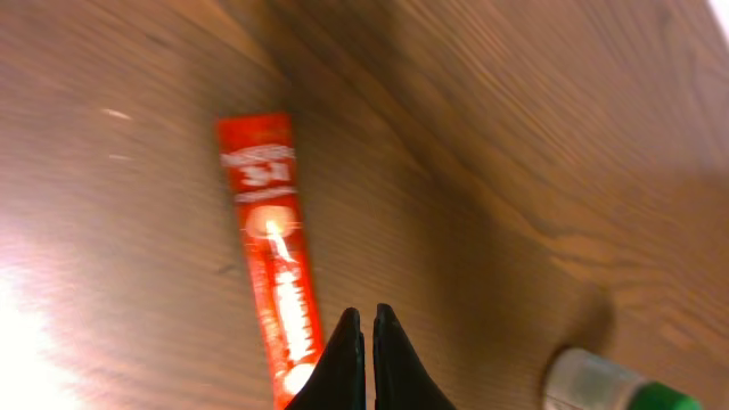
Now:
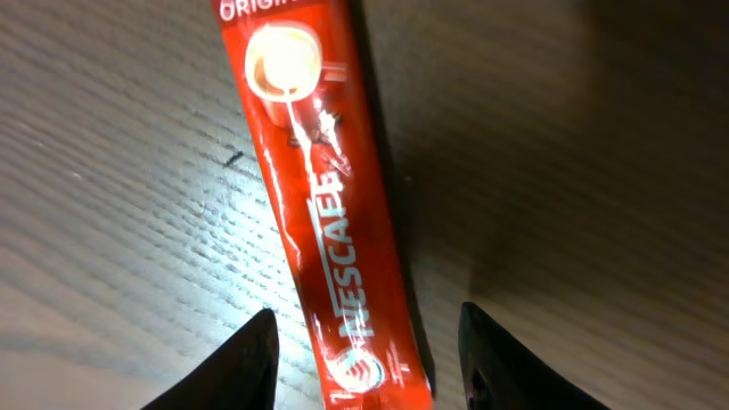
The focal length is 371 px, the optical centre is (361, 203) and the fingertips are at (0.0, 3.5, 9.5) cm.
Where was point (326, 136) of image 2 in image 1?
[291, 254]
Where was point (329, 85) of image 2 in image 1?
[294, 232]
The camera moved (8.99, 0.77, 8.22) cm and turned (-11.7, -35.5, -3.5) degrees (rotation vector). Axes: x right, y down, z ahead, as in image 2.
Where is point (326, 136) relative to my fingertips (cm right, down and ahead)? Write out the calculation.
Same point in image 1: (291, 254)
Lens distortion: small
Without the rotation = (291, 254) rotated by (11.7, 35.5, 3.5) degrees = (532, 179)
Parallax in x = 532 - 326 = 206 px
Pixels from centre = 532 - 361 = 171 px
Depth = (focal length * move right - pixels from centre * move ahead) / parallax = (371 * 8.99 - 171 * 8.22) / 206 = (3335.29 - 1405.62) / 206 = 1929.67 / 206 = 9.4 cm
Right of the camera = (x - centre x) * depth / focal length = (326 - 361) * 9.4 / 371 = -0.9 cm
Down from the camera = (y - centre y) * depth / focal length = (136 - 203) * 9.4 / 371 = -1.7 cm
Offset = (right, down, depth) - fingertips = (-0.9, -1.7, 9.4) - (0.0, 3.5, 9.5) = (-0.9, -5.2, -0.1) cm
If I closed now, would that point be between the fingertips? no
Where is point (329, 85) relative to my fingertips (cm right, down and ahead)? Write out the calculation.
Same point in image 1: (294, 232)
Lens distortion: small
Without the rotation = (294, 232) rotated by (11.7, 35.5, 3.5) degrees = (538, 156)
Parallax in x = 538 - 329 = 209 px
Pixels from centre = 538 - 361 = 177 px
Depth = (focal length * move right - pixels from centre * move ahead) / parallax = (371 * 8.99 - 177 * 8.22) / 209 = (3335.29 - 1454.94) / 209 = 1880.35 / 209 = 9.0 cm
Right of the camera = (x - centre x) * depth / focal length = (329 - 361) * 9.0 / 371 = -0.8 cm
Down from the camera = (y - centre y) * depth / focal length = (85 - 203) * 9.0 / 371 = -2.9 cm
Offset = (right, down, depth) - fingertips = (-0.8, -2.9, 9.0) - (0.0, 3.5, 9.5) = (-0.8, -6.4, -0.5) cm
If I closed now, would that point be between the fingertips? no
